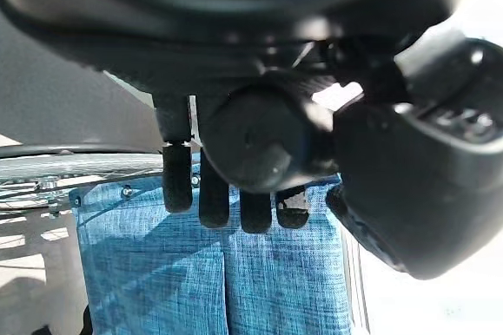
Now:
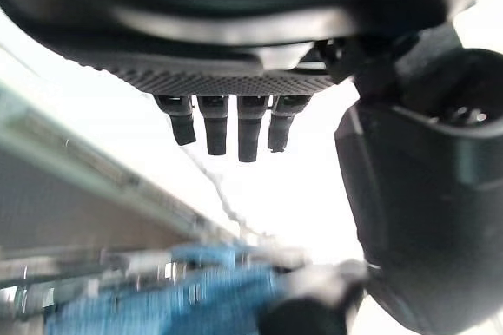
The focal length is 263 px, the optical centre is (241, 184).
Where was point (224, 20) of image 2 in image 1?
on the gripper
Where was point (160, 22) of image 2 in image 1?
on the gripper
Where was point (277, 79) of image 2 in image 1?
on the gripper
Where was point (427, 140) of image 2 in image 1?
on the gripper
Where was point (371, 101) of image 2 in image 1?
on the gripper
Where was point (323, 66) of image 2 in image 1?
on the gripper
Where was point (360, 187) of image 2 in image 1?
on the gripper
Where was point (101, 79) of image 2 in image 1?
out of view
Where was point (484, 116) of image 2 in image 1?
on the gripper
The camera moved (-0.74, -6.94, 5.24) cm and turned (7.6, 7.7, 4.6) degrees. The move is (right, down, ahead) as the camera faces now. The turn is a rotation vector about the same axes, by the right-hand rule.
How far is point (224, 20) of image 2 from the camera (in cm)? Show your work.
Same point in image 1: it moves with the camera, so can't triangulate
Depth: about 4.9 cm
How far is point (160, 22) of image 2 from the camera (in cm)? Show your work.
Same point in image 1: it moves with the camera, so can't triangulate
Depth: about 5.0 cm
